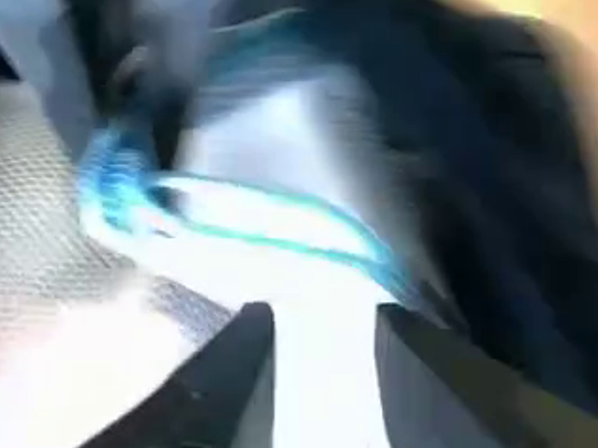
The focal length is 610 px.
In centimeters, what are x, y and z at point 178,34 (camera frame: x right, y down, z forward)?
(-2.6, -4.1, 13.2)

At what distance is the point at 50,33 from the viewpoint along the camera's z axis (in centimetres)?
12.2

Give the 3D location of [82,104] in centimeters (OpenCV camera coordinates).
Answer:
(-4.8, -2.7, 13.4)

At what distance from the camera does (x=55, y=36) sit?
0.401 feet

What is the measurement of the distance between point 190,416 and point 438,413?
0.106 ft

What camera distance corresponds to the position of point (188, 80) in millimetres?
140

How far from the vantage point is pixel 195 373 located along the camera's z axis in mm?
74

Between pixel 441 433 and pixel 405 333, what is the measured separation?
0.057 feet

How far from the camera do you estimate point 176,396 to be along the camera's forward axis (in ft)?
0.22

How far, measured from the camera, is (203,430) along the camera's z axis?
60 mm

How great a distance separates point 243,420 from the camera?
65 mm

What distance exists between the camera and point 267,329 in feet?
0.30

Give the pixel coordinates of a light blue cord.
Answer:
(229, 216)
